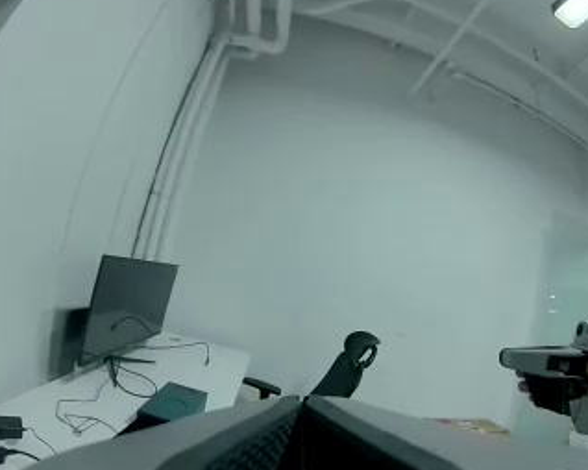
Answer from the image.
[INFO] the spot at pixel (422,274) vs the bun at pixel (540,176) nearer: bun not visible
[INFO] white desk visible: YES
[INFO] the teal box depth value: 0.73 meters
